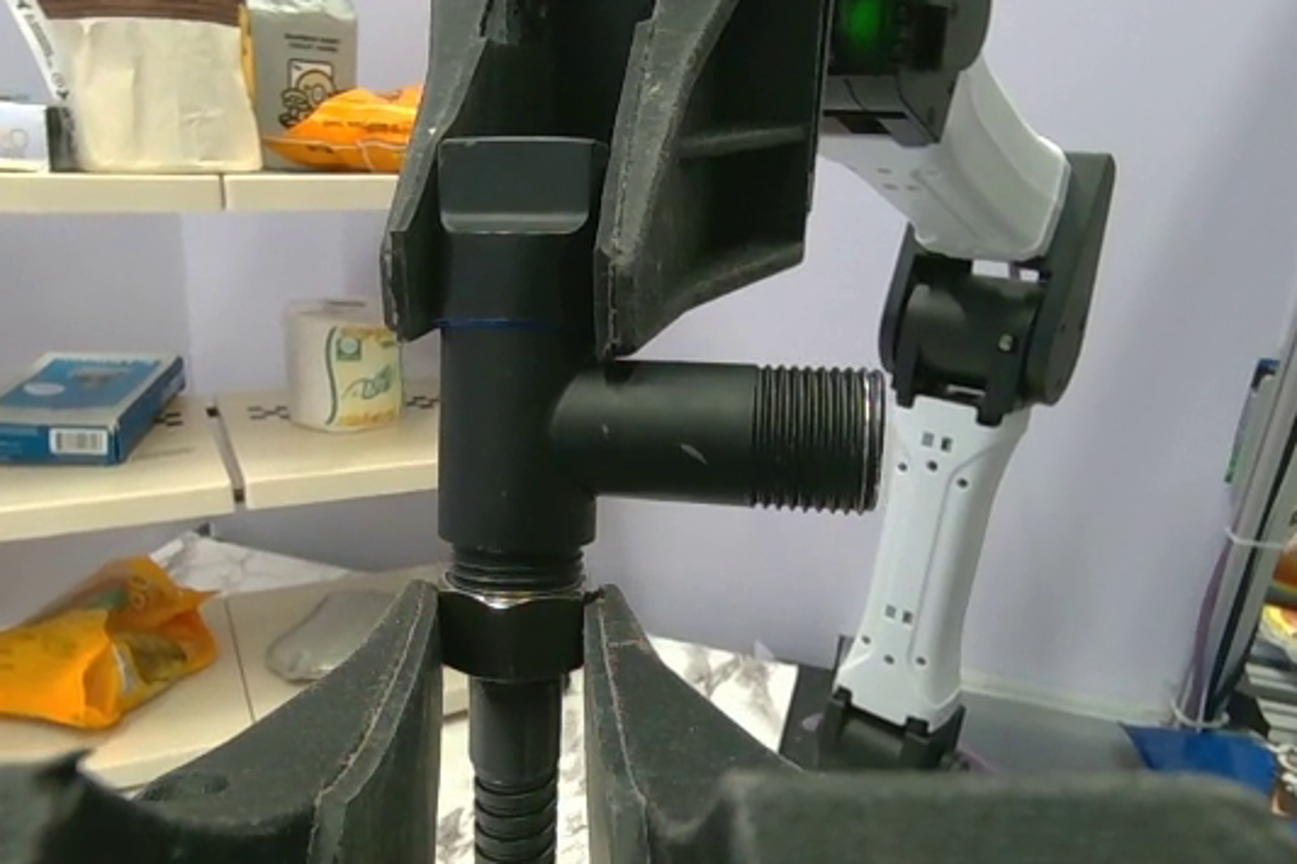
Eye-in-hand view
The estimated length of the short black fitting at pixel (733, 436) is 4.3cm.
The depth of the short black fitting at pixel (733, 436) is 12.1cm.
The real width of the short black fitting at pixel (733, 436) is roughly 1.8cm.
